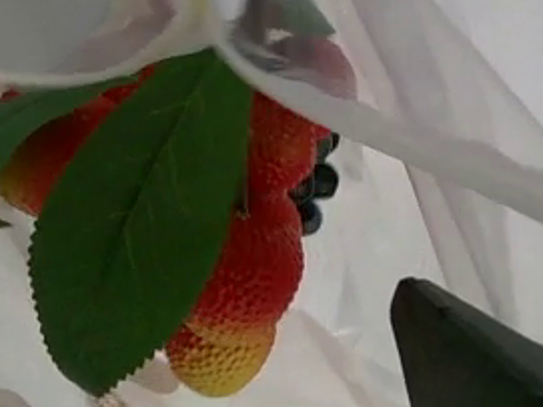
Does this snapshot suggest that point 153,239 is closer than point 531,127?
Yes

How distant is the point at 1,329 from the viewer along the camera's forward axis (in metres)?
0.330

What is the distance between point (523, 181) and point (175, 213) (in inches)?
12.14

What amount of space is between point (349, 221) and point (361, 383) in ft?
0.307

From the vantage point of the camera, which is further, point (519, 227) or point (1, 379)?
point (519, 227)

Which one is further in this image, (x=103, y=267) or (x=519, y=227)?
(x=519, y=227)

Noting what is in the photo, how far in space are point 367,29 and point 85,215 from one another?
0.237 m

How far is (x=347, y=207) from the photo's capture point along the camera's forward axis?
0.399m

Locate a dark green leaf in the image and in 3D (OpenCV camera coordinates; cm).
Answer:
[143,209], at (-2.9, 0.1, 17.4)

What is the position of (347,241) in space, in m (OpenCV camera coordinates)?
(0.038, 0.019, 0.403)

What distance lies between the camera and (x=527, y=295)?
1.548ft

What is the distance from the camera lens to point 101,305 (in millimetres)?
174

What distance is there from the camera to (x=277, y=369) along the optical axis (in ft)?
1.312

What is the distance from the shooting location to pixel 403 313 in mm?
153

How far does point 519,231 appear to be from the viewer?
0.457 metres

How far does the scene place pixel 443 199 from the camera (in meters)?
0.426

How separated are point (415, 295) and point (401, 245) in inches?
11.00

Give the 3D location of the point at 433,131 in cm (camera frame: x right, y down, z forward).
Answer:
(8.2, -3.7, 40.7)
